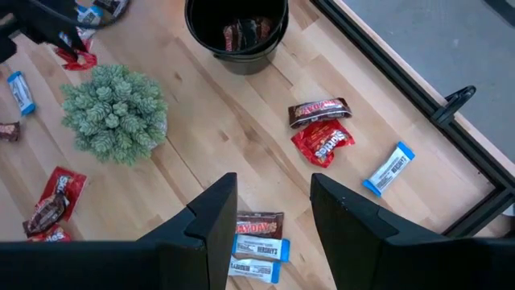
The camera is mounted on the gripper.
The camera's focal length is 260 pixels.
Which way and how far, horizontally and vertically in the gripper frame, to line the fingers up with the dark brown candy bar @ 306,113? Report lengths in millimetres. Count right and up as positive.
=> [71, -48]
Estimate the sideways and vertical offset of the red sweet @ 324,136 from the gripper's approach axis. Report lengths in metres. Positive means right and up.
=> [0.100, -0.083]
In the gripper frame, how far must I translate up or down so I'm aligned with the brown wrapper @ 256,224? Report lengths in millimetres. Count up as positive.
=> -201
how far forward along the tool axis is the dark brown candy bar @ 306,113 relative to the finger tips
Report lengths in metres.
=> 0.316
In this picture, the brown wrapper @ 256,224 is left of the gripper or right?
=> left
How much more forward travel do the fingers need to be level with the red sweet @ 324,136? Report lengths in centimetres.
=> 30.3
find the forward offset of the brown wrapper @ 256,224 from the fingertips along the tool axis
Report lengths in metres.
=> 0.235
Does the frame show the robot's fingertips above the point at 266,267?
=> yes
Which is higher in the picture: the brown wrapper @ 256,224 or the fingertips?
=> the fingertips
